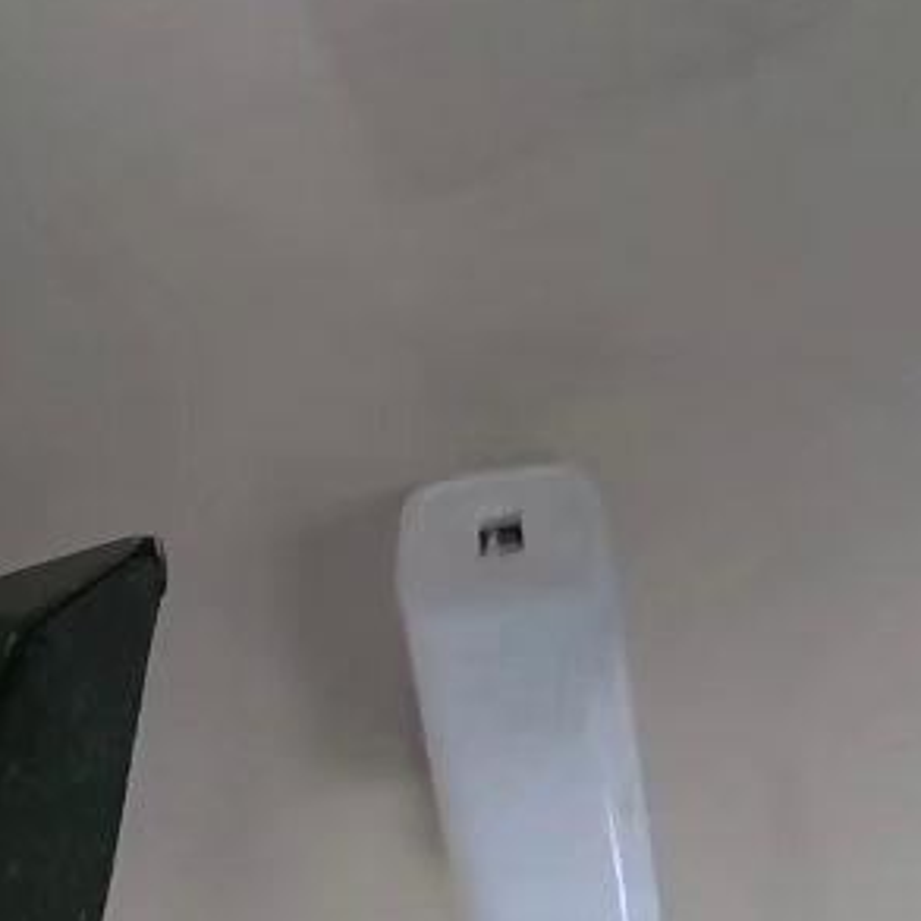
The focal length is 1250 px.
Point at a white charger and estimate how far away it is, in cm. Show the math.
Position in the image: (532, 749)
Edge pixels: (426, 745), (634, 710)
Apparent size = √((634 - 426)² + (745 - 710)²) = 211 px
True size ≈ 2.3 cm
Distance = focal length × true size / apparent size = 1250 × 2.3 / 211 = 13.6 cm
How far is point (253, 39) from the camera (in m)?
0.130
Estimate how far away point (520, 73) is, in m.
0.133
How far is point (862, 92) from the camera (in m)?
0.136
